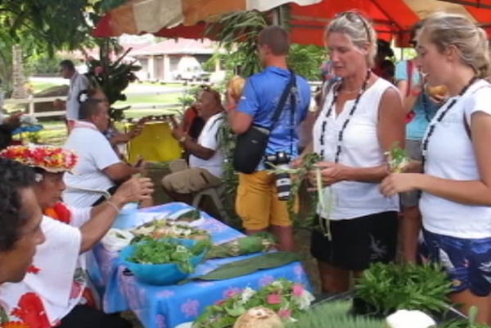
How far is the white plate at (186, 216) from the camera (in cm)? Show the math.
Edges: (171, 214), (203, 222)
Real size ~ 18.8 cm
Size in the image = sqrt((203 - 171)**2 + (222 - 214)**2) = 33 px
Focal length ~ 600 px
Depth = focal length * real size / size in the image = 600 * 18.8 / 33 = 341.8 cm
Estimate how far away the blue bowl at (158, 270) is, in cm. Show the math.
Edges: (120, 259), (204, 254)
Real size ~ 33.3 cm
Size in the image = sqrt((204 - 120)**2 + (259 - 254)**2) = 84 px
Depth = focal length * real size / size in the image = 600 * 33.3 / 84 = 237.9 cm
